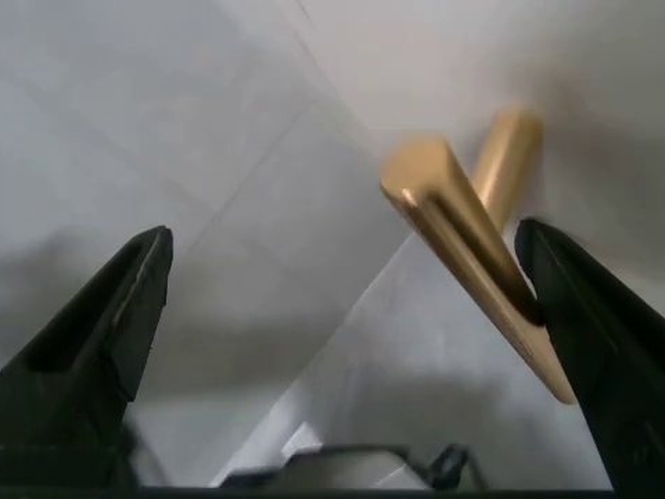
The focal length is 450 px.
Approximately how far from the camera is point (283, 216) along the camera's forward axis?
2.243 ft

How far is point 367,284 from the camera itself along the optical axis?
0.882m

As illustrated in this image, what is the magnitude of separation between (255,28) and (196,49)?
0.238ft

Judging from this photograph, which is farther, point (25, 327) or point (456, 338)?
point (456, 338)

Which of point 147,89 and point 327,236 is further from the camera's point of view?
point 327,236

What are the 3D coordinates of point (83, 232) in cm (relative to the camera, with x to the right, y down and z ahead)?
(-30.2, -2.1, 54.0)

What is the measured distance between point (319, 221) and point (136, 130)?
1.023 feet

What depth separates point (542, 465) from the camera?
656 mm

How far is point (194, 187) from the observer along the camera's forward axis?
1.911 ft

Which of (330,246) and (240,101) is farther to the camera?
(330,246)

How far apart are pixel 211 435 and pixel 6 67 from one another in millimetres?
761

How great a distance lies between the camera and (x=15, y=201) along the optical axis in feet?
1.583

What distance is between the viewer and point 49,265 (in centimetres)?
54.2

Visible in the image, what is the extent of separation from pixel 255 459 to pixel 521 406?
0.587 meters

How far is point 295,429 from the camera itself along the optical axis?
950mm

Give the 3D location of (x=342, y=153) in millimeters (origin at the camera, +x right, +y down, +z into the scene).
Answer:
(16, -143, 678)

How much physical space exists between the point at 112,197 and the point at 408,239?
0.531 meters

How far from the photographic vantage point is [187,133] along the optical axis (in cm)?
53.9

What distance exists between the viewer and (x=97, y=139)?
491mm

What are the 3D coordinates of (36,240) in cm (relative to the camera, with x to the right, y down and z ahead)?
(-34.7, -1.1, 51.8)

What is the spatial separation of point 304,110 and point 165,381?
0.518 m
